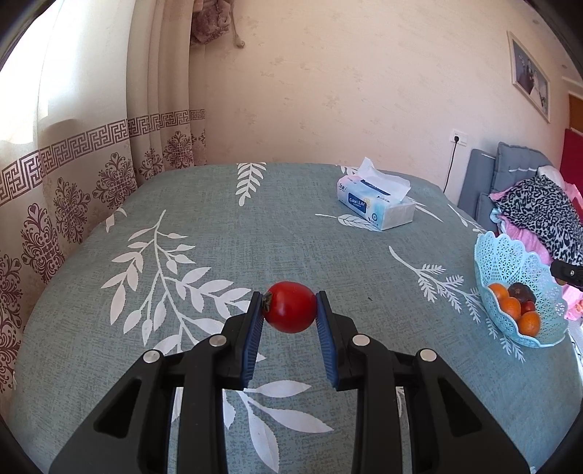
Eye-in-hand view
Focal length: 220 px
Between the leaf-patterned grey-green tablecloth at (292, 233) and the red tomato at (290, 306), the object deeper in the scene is the leaf-patterned grey-green tablecloth.
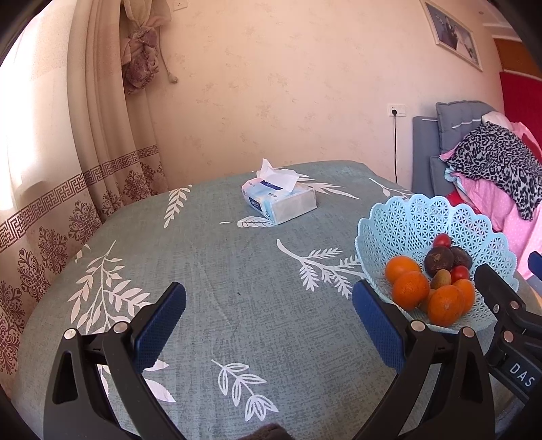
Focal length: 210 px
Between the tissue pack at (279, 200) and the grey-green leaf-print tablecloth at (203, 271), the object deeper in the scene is the tissue pack.
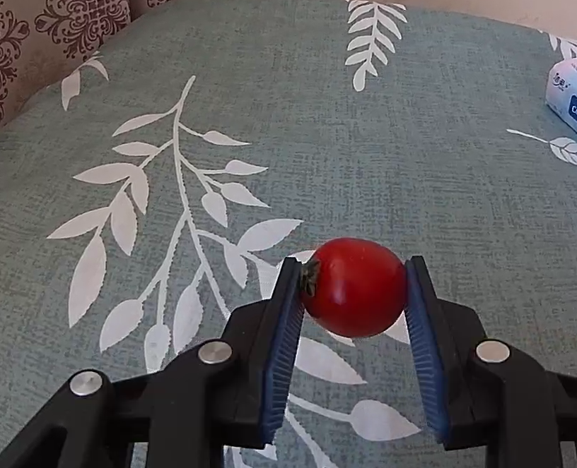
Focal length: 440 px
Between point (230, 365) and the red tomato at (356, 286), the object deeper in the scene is the red tomato at (356, 286).
